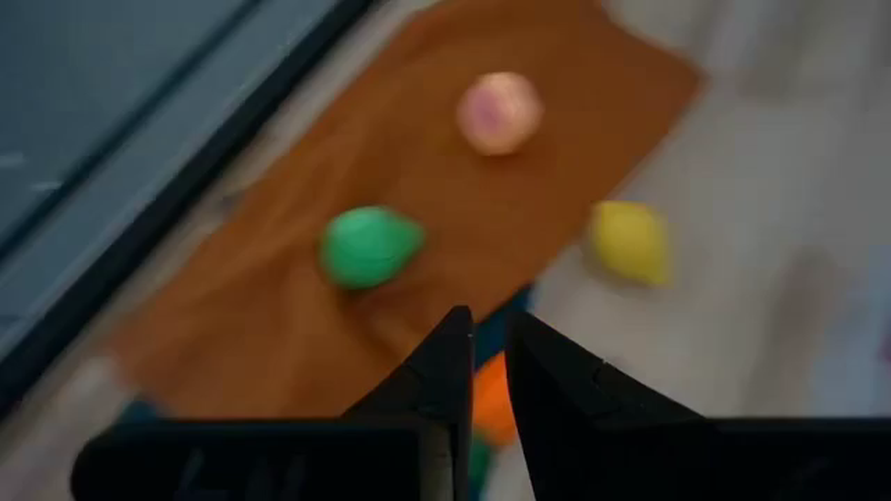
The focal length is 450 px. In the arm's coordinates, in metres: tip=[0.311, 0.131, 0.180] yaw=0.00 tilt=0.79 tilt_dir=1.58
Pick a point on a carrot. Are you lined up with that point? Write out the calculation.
Carrot: pixel (490, 397)
Going straight down, the gripper lands at: (469, 414)
Offset right in the picture ~ 0.011 m
Offset up in the picture ~ 0.005 m
Picture right, in the arm's axes = (cos(yaw), sin(yaw)) = (cos(0.00), sin(0.00)) = (1.000, 0.000)
Picture up, in the arm's axes = (-sin(yaw), cos(yaw)) = (0.000, 1.000)
Move = offset right * picture right + offset up * picture up = 0.011 * (1.000, 0.000) + 0.005 * (0.000, 1.000) = (0.011, 0.005) m
Target = tip + move = (0.311, 0.131) + (0.011, 0.005) = (0.322, 0.136) m
Distance to move = sqrt(0.011**2 + 0.005**2) = 0.012 m
Lined up (within 0.02 m)? 0.012 < 0.02, so yes
